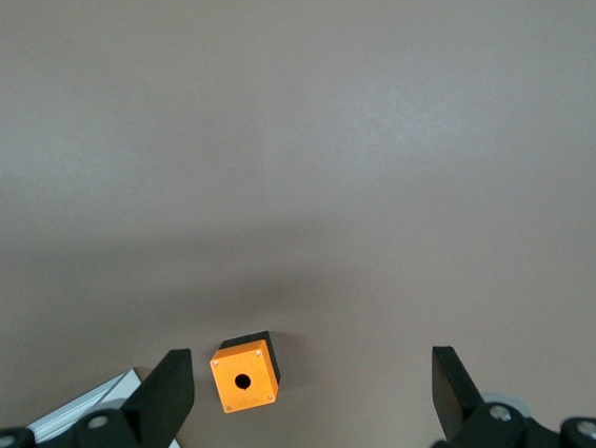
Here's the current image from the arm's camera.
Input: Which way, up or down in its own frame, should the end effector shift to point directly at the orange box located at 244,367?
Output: Down.
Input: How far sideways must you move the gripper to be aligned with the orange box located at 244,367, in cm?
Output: Left by 11.3 centimetres.
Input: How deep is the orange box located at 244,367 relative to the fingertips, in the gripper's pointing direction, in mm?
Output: Approx. 363 millimetres.
